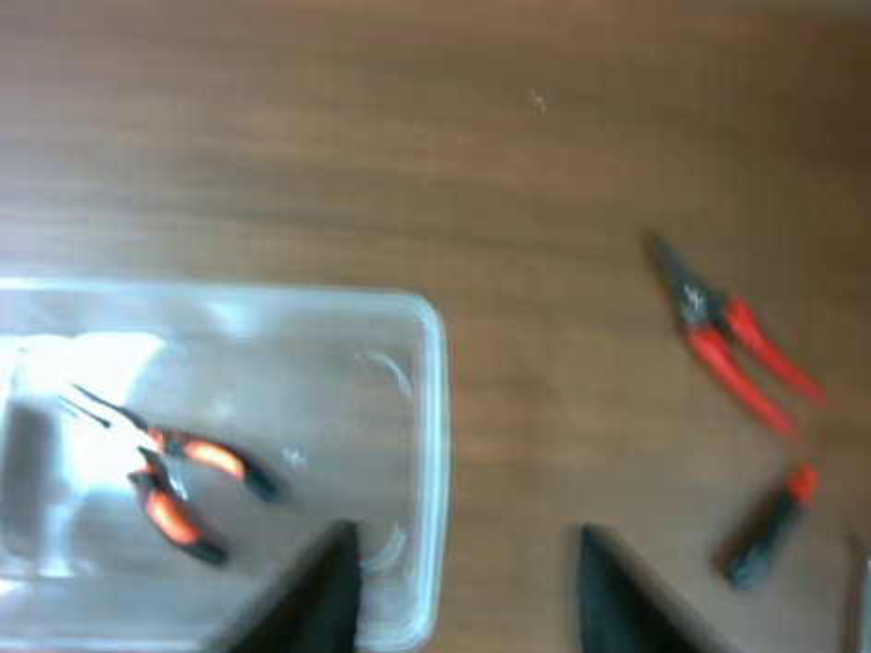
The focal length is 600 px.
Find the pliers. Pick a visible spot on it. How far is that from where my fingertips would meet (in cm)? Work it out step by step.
Where the fingertips would meet: pixel (465, 550), depth ≈ 9.5 cm
Pliers: pixel (716, 314), depth ≈ 43.3 cm
Ahead = object depth - fingertip depth = 43.3 - 9.5 = 33.8 cm
Right of the fingertips ≈ 18.2 cm
Down from the fingertips ≈ -4.6 cm
Straight-line distance = sqrt(ahead^2 + right^2 + down^2) = sqrt(33.8^2 + 18.2^2 + (-4.6)^2) = 38.7 cm
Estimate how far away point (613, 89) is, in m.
0.477
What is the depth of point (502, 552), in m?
0.403
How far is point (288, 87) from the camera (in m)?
0.460
